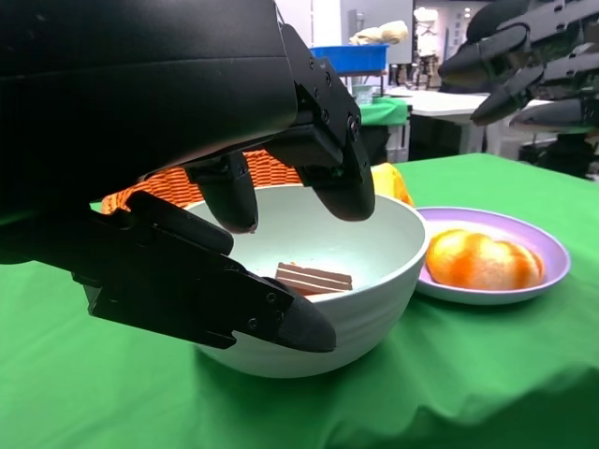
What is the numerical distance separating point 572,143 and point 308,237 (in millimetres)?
3297

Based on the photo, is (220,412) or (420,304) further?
(420,304)

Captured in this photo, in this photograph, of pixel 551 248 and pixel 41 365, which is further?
pixel 551 248

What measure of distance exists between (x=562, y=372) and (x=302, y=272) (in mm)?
201

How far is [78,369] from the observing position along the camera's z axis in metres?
0.273

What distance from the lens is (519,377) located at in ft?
0.822

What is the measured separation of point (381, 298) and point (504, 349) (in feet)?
0.477

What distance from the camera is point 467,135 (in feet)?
4.489

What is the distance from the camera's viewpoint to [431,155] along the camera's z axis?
5.284 ft

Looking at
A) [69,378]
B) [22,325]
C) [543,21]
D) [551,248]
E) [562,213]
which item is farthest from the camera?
[562,213]

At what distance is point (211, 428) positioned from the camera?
226 mm

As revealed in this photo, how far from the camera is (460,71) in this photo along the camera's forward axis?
25.1 cm

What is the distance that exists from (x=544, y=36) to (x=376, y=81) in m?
1.065

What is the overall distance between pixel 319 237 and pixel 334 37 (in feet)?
6.416

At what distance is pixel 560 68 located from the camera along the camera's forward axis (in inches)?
10.40

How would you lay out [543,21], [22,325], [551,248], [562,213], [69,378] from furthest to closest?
[562,213]
[551,248]
[22,325]
[69,378]
[543,21]

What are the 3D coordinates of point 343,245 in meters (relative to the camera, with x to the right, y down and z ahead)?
(0.035, 0.019, 0.356)

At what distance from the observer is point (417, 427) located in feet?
0.734

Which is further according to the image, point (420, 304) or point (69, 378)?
point (420, 304)

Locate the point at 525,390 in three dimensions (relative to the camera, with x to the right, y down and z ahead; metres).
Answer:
(0.146, 0.110, 0.241)

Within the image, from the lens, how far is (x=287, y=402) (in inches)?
9.50

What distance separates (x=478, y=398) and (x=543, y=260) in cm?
21.0

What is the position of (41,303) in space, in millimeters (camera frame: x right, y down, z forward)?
(-255, 76, 350)
